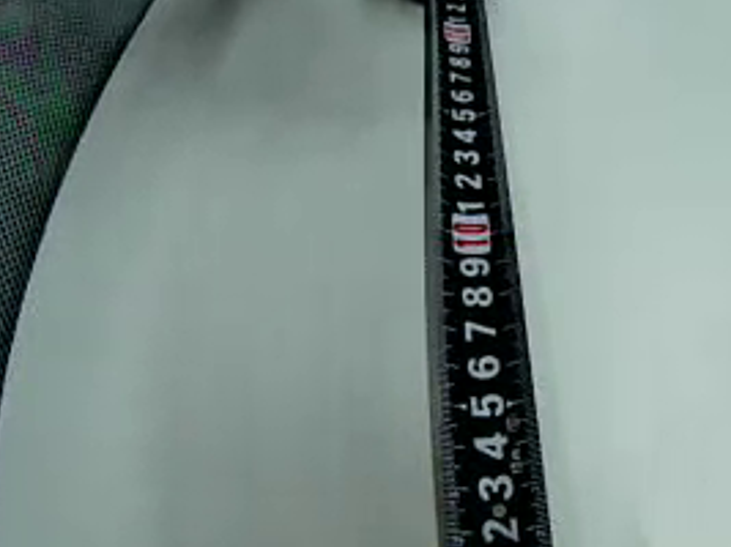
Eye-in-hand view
- the point at (521, 449) depth (from camera) (centimeters): 12.2
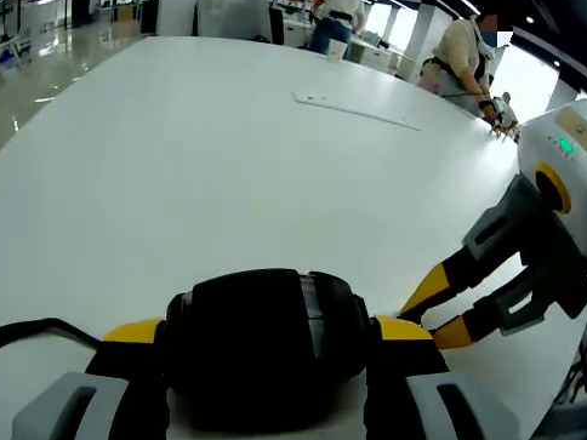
- the point at (263, 116) depth (from camera) (centimeters): 35.2
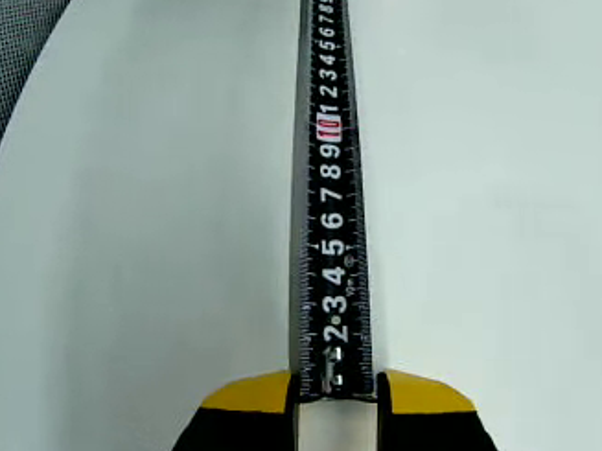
- the point at (83, 185) depth (from camera) (centimeters): 16.2
